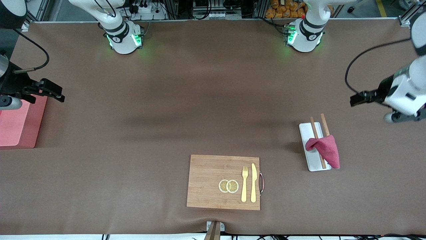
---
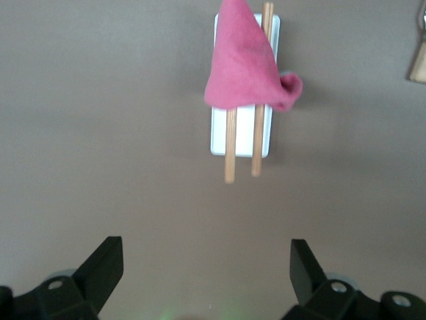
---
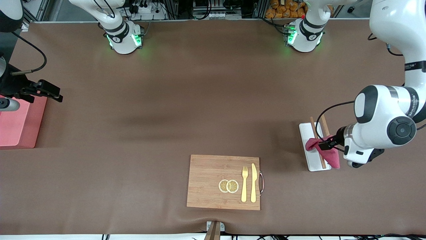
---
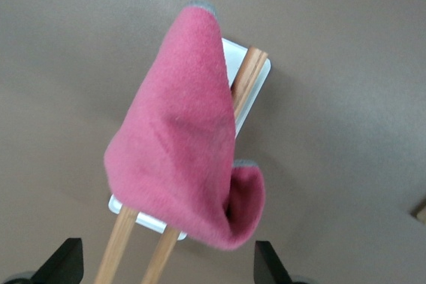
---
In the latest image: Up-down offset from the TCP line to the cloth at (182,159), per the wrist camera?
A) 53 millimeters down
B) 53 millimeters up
B) 53 millimeters up
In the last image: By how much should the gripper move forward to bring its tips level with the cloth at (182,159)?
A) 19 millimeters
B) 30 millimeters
A) 19 millimeters
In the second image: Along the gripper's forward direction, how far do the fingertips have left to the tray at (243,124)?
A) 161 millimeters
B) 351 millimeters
B) 351 millimeters
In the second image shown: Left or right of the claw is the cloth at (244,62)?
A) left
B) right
B) right
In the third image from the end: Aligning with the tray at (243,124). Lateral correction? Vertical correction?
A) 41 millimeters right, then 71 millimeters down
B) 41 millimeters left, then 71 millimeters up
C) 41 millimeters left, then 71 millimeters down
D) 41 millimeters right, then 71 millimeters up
D) 41 millimeters right, then 71 millimeters up
